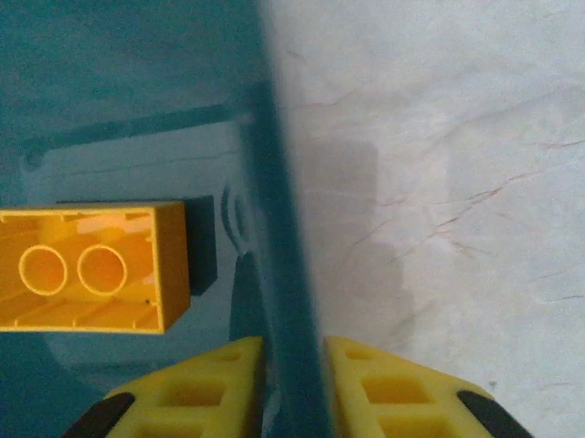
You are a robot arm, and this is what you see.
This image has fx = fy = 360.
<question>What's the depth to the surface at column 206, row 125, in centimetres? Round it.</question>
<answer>Approximately 11 cm</answer>
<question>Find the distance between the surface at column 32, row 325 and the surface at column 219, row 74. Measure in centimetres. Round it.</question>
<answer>Approximately 9 cm</answer>
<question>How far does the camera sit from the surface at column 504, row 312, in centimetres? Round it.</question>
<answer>Approximately 11 cm</answer>
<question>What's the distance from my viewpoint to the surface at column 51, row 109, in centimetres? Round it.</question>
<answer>Approximately 11 cm</answer>
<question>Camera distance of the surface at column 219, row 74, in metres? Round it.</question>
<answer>Approximately 0.11 m</answer>
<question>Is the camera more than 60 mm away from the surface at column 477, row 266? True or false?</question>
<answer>True</answer>
